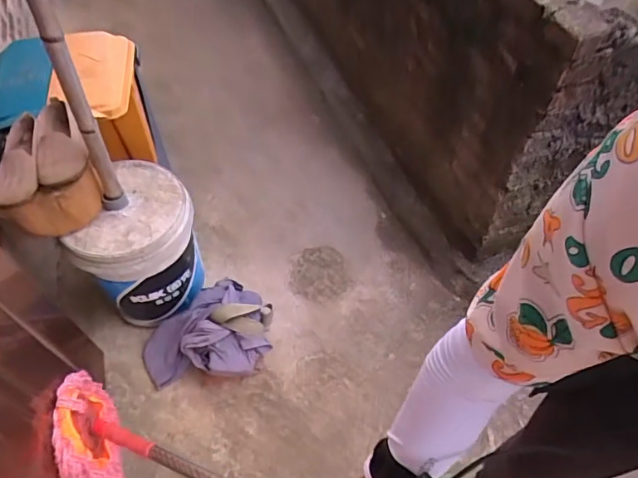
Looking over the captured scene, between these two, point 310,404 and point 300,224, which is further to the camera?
point 300,224

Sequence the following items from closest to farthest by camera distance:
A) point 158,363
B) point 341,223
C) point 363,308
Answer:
point 158,363 < point 363,308 < point 341,223

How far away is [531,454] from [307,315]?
29.00 inches

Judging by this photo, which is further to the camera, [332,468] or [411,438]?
[332,468]

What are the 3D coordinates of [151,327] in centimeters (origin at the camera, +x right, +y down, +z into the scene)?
(-45.0, 23.8, 130.9)

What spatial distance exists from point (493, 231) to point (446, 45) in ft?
1.565

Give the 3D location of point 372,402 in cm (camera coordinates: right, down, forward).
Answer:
(12.9, 39.4, 117.5)

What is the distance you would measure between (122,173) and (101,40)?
368mm

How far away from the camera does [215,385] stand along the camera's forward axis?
4.043ft

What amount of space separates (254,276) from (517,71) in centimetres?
84.4

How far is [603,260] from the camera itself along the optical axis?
0.227m

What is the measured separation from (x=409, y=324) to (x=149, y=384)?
69.4 centimetres

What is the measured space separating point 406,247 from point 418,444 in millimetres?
995

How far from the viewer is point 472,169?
1.222 m

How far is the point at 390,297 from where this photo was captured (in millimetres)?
1358

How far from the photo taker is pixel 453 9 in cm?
110.2

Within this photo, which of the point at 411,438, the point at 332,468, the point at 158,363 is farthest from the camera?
the point at 158,363

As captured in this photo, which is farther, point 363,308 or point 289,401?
point 363,308

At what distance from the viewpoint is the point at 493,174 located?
1136mm

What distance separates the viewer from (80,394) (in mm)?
918

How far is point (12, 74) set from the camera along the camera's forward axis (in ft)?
3.933

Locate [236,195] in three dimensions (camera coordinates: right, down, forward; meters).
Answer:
(-0.265, -0.140, 1.560)

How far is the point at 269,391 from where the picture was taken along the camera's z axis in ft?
4.017
